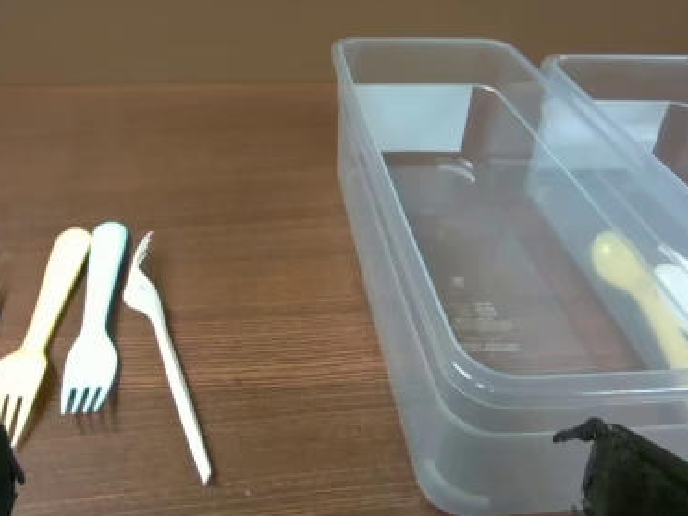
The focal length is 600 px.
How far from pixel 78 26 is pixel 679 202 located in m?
0.509

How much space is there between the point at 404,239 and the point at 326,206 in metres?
0.198

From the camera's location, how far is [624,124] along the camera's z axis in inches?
18.04

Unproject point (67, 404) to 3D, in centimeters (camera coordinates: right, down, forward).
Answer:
(-13.2, 7.0, 27.9)

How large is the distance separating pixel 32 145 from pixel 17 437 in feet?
0.953

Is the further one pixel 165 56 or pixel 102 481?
pixel 165 56

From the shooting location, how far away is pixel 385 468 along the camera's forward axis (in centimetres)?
27.4

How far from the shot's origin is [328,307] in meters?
0.351

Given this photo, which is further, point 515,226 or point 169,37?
point 169,37

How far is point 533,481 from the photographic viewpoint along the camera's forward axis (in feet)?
0.785

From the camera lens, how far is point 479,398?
19.2 centimetres

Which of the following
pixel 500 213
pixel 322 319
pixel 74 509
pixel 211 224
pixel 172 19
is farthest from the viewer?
pixel 172 19

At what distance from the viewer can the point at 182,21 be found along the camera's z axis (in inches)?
21.56

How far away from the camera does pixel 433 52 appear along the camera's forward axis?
1.419 feet

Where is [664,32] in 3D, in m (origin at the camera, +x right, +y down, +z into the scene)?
(0.332, -0.235, 0.636)

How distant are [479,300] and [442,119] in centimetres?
16.7

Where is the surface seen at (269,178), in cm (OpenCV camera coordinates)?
(-5.8, -6.1, 45.6)

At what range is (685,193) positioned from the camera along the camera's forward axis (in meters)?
0.283

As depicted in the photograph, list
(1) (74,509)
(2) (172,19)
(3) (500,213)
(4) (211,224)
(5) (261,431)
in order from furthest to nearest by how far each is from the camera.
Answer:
(2) (172,19), (3) (500,213), (4) (211,224), (5) (261,431), (1) (74,509)

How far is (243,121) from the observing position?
528 millimetres

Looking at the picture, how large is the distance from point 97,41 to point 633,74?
459 millimetres

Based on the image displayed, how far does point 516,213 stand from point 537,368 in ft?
0.483

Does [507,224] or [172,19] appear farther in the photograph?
[172,19]
